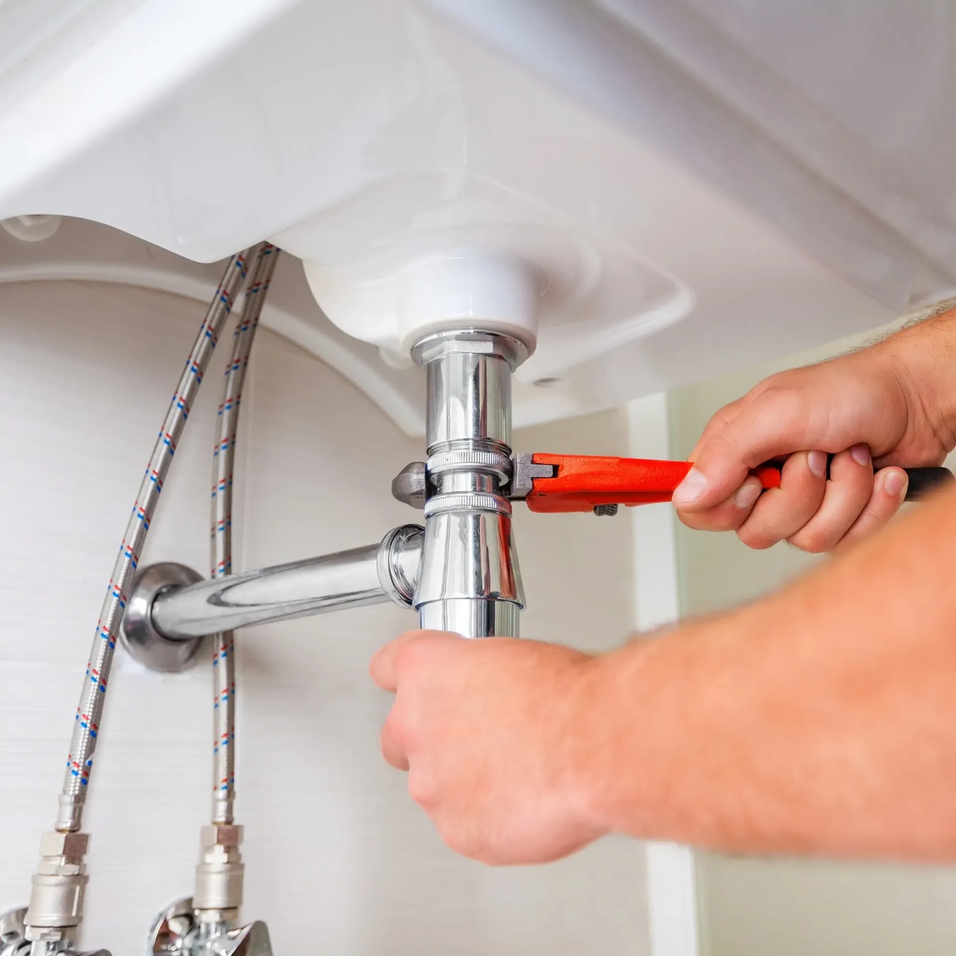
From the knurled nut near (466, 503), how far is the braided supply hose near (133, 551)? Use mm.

Going straight from the knurled nut near (466, 503) to the braided supply hose near (133, 551) covers 184 millimeters.

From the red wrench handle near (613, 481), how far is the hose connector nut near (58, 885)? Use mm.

Going straight from the red wrench handle near (613, 481) to the hose connector nut near (58, 885) covers 305 millimeters.

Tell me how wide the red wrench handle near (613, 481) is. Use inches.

The width of the red wrench handle near (613, 481) is 0.8 inches.

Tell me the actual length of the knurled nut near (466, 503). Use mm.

The object referred to as the knurled nut near (466, 503) is roughly 36 millimeters long.

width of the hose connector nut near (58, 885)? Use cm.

The hose connector nut near (58, 885) has a width of 2.3 centimeters.

